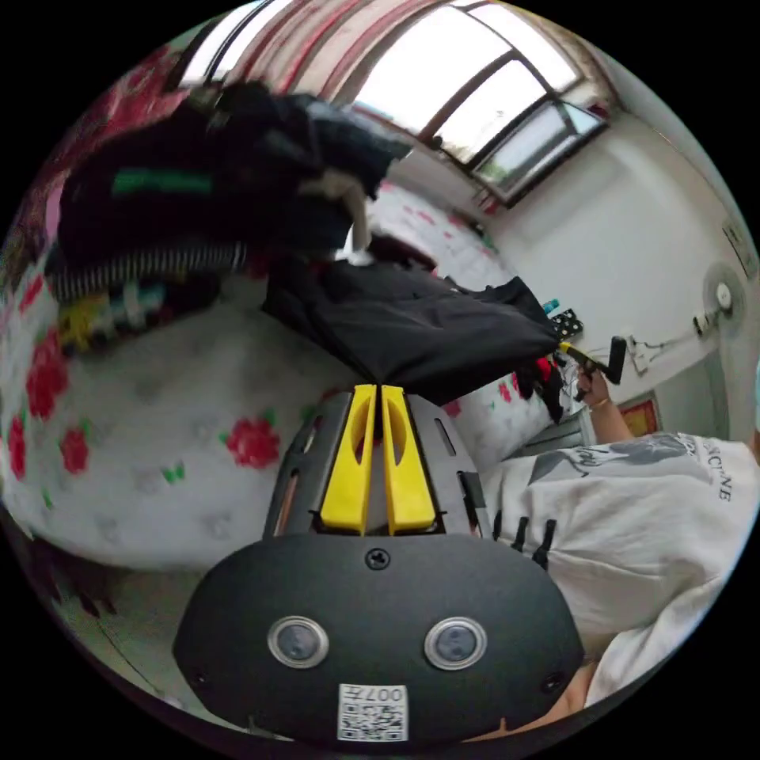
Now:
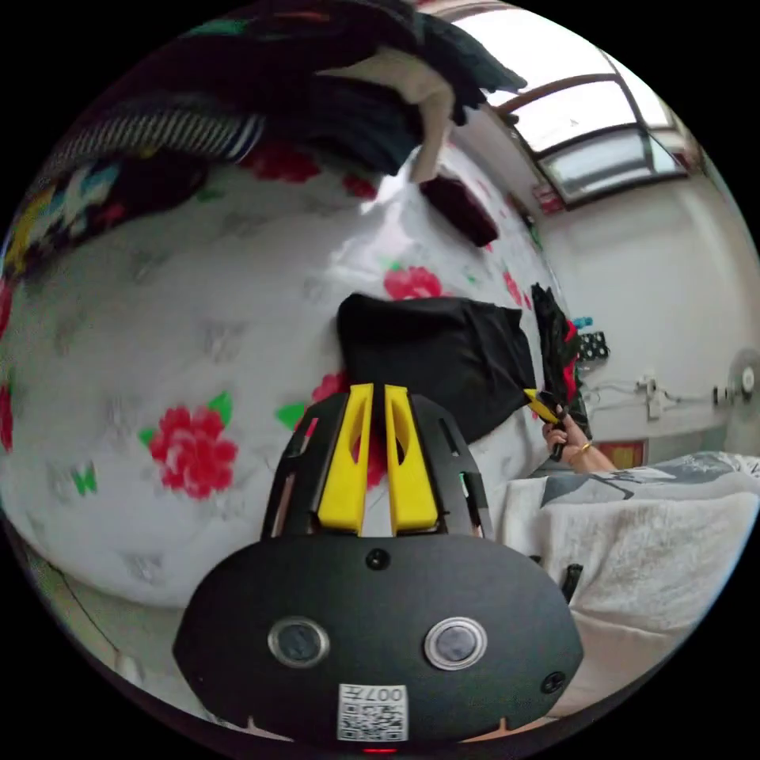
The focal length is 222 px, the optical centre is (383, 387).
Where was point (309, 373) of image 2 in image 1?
[314, 392]
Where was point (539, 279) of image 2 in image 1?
[499, 280]
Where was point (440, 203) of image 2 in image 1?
[384, 255]
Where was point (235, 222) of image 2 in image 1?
[251, 312]
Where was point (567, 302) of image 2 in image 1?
[532, 293]
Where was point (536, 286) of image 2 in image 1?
[490, 290]
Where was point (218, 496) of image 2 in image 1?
[271, 466]
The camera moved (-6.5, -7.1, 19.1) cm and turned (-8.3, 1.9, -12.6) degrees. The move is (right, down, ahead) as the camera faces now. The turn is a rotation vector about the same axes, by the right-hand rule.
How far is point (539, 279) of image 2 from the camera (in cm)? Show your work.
In image 1: (499, 280)
Lens distortion: too large to triangulate
Depth ≈ 121.9 cm
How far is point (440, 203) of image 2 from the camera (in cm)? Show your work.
In image 1: (384, 255)
Lens distortion: too large to triangulate
Depth ≈ 49.9 cm
